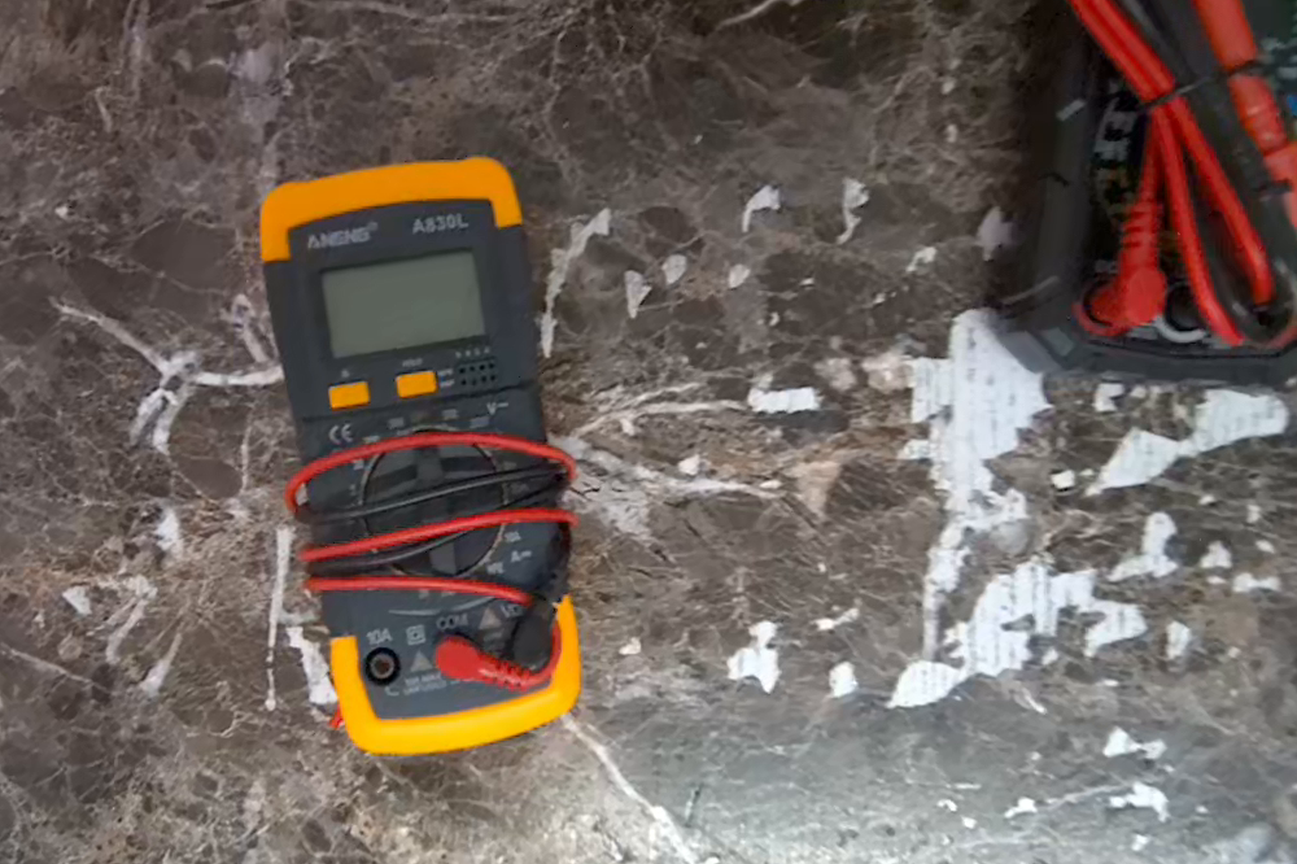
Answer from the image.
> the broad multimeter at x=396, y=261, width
6.5 centimetres.
